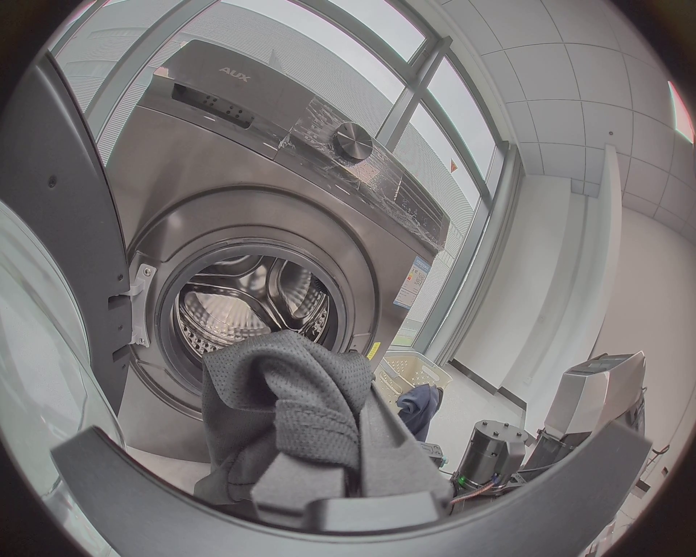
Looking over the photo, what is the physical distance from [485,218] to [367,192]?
218.6 cm

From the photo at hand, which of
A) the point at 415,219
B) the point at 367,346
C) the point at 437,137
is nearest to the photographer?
the point at 415,219

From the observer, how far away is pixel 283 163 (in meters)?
0.211

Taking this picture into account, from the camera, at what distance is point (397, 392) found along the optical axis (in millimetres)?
609

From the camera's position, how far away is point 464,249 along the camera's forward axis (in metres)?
1.881

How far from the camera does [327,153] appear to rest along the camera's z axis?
22.4 centimetres

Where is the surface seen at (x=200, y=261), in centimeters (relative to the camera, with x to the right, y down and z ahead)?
(-19.0, -2.2, 20.3)

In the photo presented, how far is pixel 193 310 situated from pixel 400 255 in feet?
1.906

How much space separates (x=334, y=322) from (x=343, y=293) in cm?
6.5

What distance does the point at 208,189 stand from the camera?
0.183 meters

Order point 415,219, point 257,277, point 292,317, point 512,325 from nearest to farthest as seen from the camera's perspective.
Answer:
point 415,219, point 257,277, point 292,317, point 512,325

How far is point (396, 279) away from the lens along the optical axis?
0.370m

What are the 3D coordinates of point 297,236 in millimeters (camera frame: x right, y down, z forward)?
(-74, -61, 264)

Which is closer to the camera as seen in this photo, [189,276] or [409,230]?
[189,276]

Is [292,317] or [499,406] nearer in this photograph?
[292,317]

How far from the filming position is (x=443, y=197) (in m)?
1.471

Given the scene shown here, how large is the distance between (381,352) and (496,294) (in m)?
2.260

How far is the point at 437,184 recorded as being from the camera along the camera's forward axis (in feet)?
4.510

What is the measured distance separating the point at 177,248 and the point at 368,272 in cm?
29.8

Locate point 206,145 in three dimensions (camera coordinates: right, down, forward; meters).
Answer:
(-0.169, -0.158, 0.160)

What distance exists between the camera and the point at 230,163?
183mm

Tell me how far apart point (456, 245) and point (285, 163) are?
6.775ft

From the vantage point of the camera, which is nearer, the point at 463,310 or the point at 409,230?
the point at 409,230
